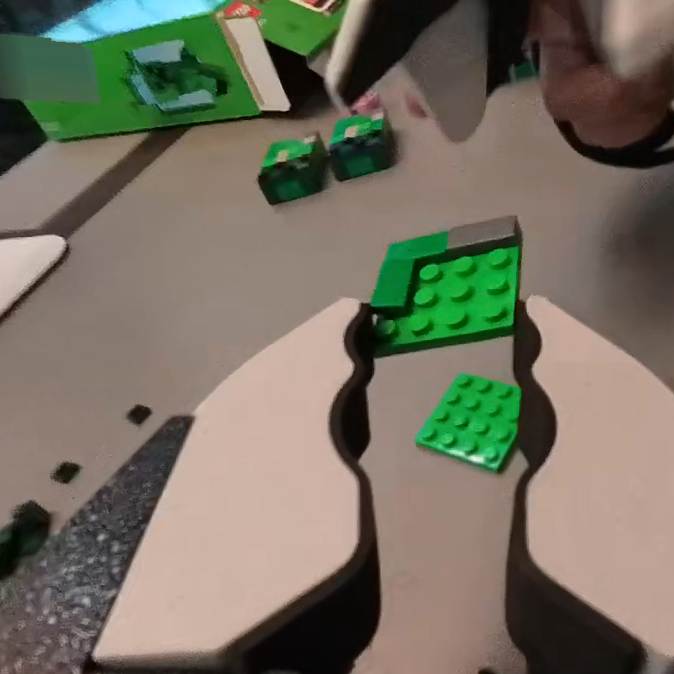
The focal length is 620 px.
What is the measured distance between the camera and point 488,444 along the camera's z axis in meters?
0.192

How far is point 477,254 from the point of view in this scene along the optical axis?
0.451 feet

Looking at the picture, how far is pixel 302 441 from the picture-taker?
0.090 meters

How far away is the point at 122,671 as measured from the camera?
65 millimetres

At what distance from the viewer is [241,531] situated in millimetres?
78

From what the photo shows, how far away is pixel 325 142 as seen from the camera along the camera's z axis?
16.65 inches
